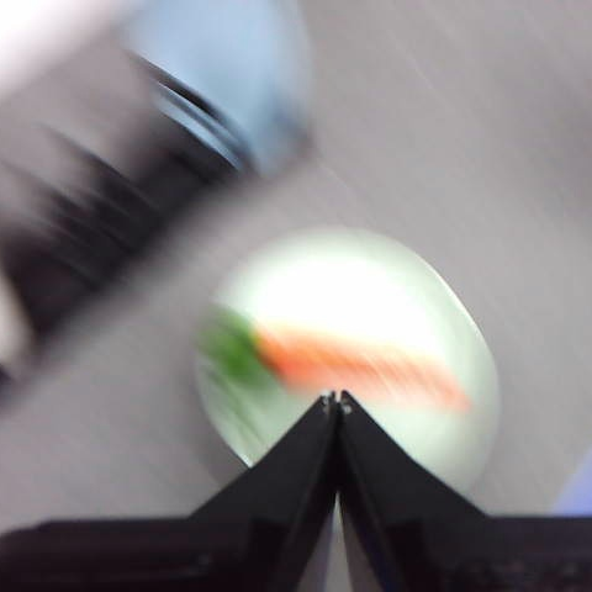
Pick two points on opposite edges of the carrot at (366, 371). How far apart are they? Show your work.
Actual size ~ 17.0 cm
Edge pixels: (256, 350), (462, 390)
Size in pixels = sqrt((462 - 256)**2 + (390 - 350)**2) = 210 px
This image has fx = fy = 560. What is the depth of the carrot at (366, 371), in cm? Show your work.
Distance = focal length * actual size / size in pixels = 560 * 17.0 / 210 = 45.3 cm
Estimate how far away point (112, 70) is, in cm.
68.9
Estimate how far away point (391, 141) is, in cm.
59.0
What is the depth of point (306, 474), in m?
0.09
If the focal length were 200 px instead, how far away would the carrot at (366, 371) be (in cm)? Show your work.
Distance = focal length * actual size / size in pixels = 200 * 17.0 / 210 = 16.2 cm
